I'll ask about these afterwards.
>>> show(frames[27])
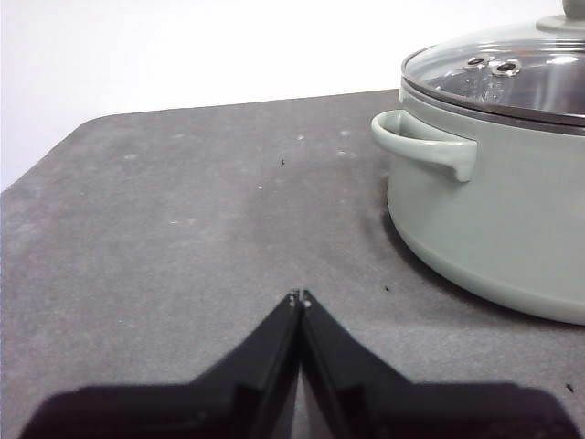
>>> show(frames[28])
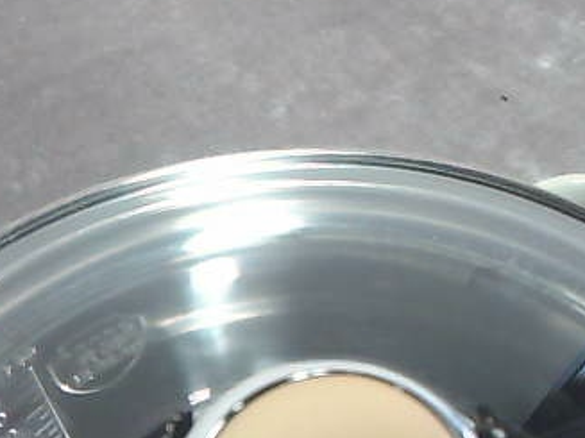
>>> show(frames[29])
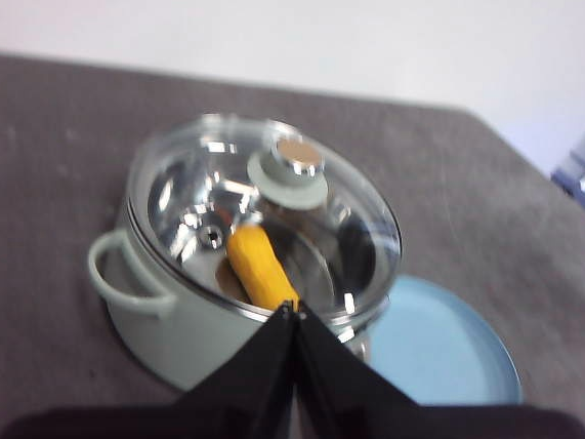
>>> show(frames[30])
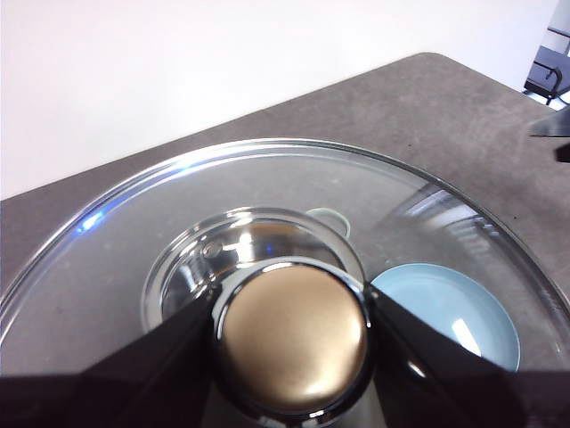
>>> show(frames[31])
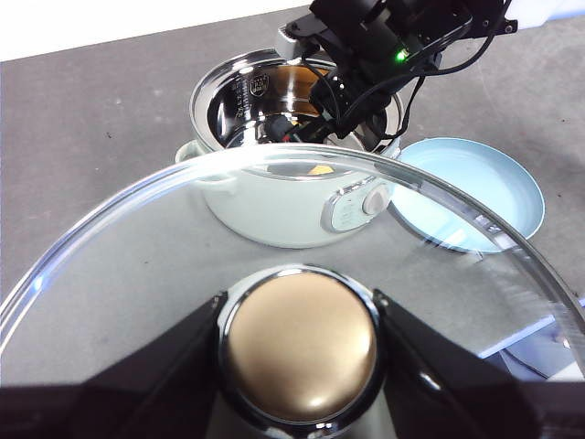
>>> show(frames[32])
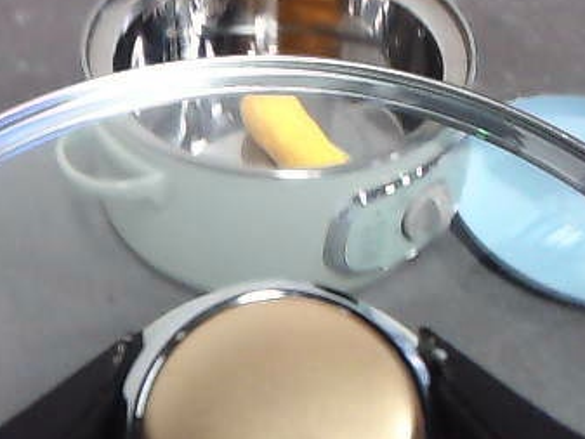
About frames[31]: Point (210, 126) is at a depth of 46 centimetres.
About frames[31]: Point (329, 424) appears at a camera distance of 9 centimetres.
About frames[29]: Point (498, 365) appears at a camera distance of 52 centimetres.
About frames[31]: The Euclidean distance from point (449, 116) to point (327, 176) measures 38 centimetres.
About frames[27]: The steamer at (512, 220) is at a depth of 24 centimetres.
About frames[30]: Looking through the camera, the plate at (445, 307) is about 55 centimetres away.
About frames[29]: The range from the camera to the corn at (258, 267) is 41 centimetres.
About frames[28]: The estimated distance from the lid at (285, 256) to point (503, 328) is 5 centimetres.
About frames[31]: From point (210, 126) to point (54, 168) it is 27 centimetres.
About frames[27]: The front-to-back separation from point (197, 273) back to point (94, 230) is 7 centimetres.
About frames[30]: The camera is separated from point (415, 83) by 99 centimetres.
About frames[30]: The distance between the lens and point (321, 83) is 98 centimetres.
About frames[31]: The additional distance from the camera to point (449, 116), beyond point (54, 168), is 10 centimetres.
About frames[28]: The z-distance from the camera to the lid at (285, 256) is 18 centimetres.
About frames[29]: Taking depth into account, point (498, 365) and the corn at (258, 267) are 31 centimetres apart.
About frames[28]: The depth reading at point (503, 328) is 17 centimetres.
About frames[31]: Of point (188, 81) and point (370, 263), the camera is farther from point (188, 81).
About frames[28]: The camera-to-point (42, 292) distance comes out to 18 centimetres.
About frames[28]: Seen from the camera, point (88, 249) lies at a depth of 18 centimetres.
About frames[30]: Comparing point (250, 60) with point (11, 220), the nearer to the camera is point (11, 220).
